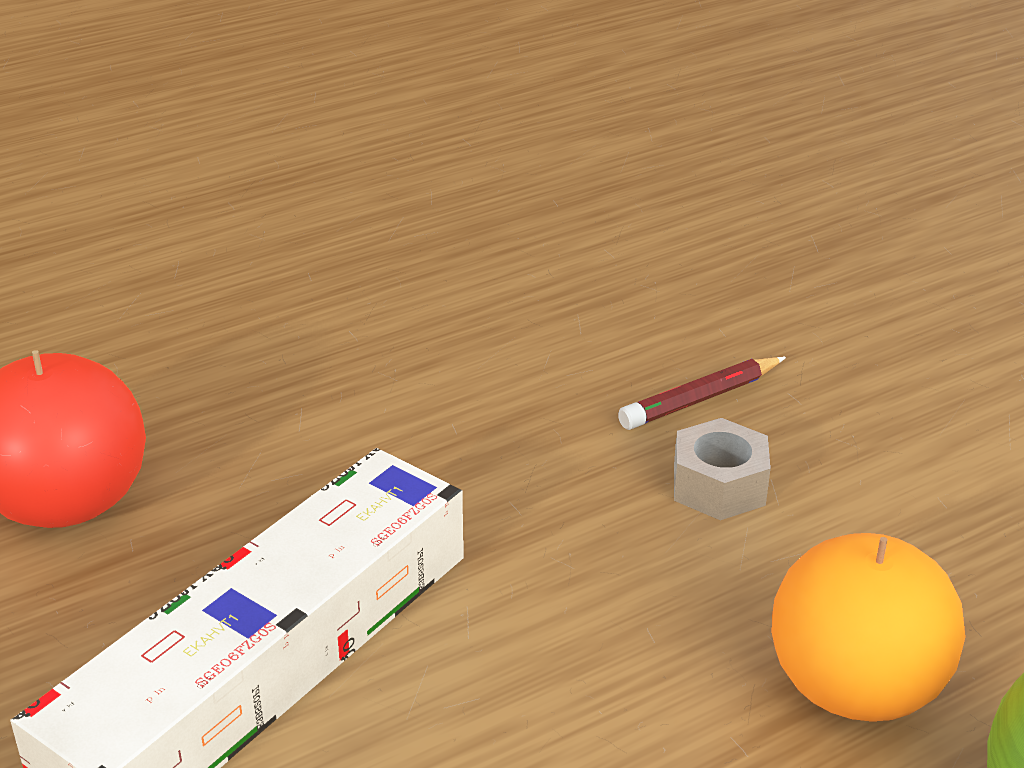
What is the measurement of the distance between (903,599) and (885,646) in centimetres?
1.7

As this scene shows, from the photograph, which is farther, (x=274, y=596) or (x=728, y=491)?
(x=728, y=491)

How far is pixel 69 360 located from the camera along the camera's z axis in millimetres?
619

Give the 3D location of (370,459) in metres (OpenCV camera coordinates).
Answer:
(-0.056, 0.030, 0.612)

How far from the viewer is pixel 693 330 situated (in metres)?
0.755

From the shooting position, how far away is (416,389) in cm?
71.4

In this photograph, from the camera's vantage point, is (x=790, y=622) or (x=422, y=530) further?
(x=422, y=530)

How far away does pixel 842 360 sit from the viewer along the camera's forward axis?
735mm

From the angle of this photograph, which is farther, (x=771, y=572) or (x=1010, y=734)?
(x=771, y=572)

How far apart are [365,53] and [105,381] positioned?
0.466 m

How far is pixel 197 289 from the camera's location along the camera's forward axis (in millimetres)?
784

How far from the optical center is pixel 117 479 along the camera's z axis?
24.14 inches

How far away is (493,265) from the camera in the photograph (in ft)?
2.638

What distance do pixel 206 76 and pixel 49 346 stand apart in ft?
1.017

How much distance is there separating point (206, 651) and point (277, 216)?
368mm

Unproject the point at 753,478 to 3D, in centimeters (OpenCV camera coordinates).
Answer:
(10.0, 3.9, 63.4)

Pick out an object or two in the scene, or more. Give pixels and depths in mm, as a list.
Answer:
- pencil [694, 392]: 699 mm

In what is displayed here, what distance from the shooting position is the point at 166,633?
21.00 inches
